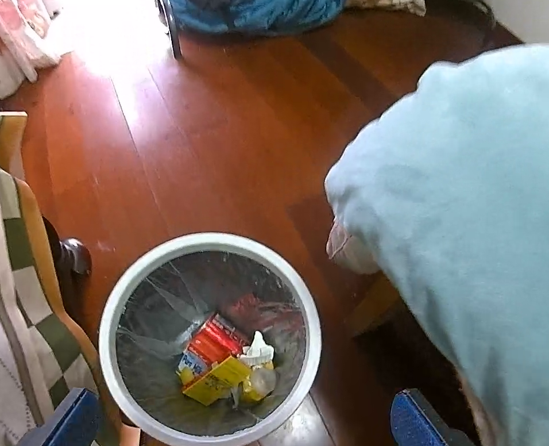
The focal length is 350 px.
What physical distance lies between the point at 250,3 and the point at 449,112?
0.96 m

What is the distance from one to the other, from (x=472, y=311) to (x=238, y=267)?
31.1 cm

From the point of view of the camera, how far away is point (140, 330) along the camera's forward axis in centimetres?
41.4

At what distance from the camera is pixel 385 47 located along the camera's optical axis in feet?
3.55

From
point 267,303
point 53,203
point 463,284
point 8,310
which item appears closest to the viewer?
point 463,284

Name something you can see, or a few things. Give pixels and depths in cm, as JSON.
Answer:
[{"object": "yellow carton", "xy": [218, 379], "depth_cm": 46.8}, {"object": "red can", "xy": [215, 345], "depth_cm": 50.3}, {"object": "white bin", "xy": [209, 443], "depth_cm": 29.7}, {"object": "pale blue cushion", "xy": [534, 244], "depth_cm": 14.4}]

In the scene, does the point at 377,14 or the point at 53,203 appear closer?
the point at 53,203

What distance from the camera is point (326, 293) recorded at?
0.66 metres

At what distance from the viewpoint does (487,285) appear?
0.15m

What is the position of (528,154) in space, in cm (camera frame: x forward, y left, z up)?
(15.8, -14.0, 4.5)

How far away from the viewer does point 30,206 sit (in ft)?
1.43

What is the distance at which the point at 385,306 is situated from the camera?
42.8 centimetres

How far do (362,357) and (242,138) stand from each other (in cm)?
55.8

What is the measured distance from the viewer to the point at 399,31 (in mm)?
1157

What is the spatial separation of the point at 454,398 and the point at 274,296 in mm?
446

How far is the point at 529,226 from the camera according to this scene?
0.485 ft

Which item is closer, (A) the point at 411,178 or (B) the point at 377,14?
(A) the point at 411,178

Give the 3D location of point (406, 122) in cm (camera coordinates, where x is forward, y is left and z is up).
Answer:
(21.4, -8.5, 6.8)
